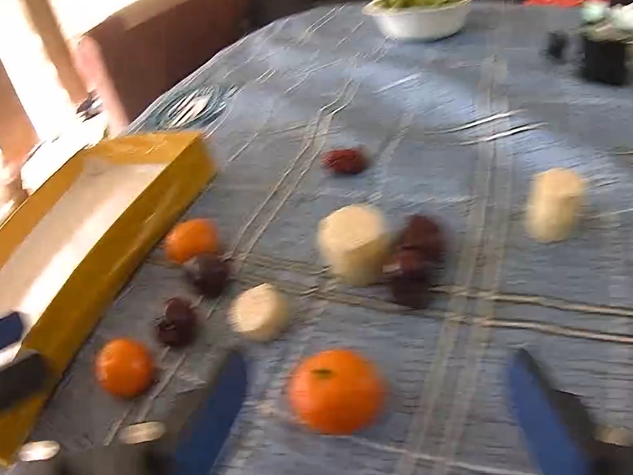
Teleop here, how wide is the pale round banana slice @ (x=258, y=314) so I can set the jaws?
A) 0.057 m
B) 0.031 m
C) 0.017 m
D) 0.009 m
B) 0.031 m
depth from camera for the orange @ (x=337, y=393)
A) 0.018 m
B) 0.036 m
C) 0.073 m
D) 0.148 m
D) 0.148 m
